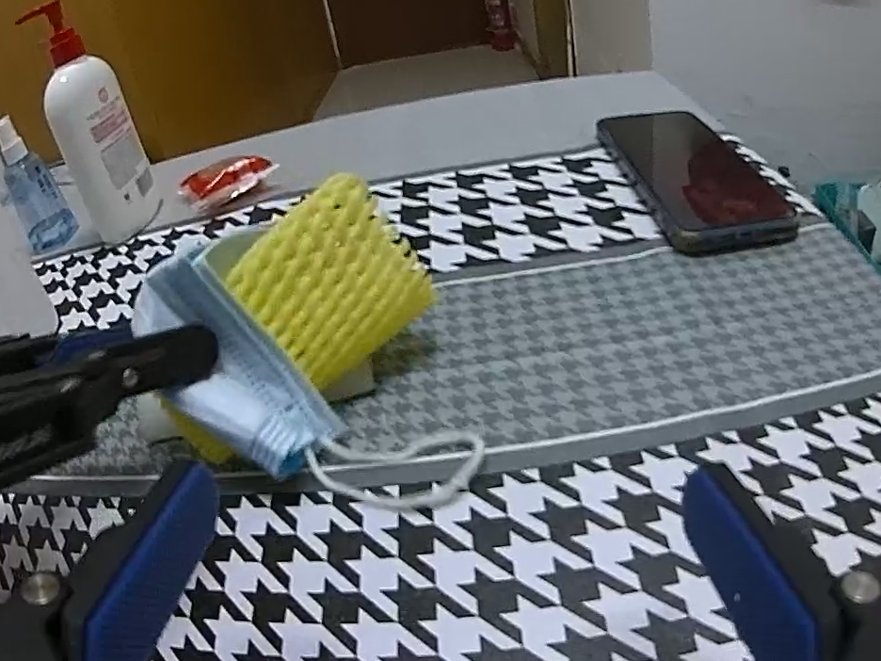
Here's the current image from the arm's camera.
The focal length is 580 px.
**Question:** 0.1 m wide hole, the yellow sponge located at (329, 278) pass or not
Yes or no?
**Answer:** yes

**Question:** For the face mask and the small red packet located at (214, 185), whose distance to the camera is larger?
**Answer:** the small red packet

